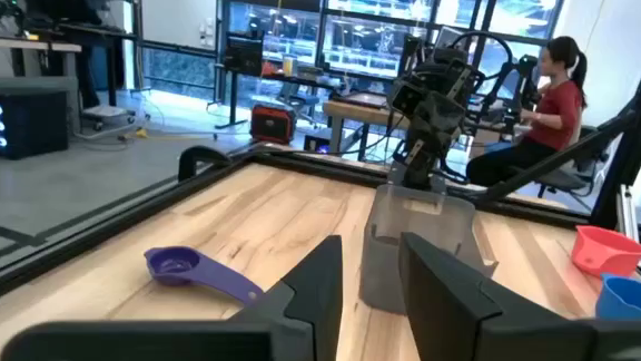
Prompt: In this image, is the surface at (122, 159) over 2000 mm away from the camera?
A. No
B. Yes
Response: B.

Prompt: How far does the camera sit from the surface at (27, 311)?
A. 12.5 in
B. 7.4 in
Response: A.

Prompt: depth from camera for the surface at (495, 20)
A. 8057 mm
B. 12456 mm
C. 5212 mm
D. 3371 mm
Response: D.

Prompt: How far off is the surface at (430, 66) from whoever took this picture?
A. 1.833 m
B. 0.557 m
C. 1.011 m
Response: B.

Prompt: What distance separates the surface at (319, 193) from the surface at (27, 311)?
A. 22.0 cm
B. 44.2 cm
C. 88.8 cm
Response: B.

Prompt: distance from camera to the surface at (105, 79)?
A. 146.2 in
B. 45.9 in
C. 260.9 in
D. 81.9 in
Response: A.

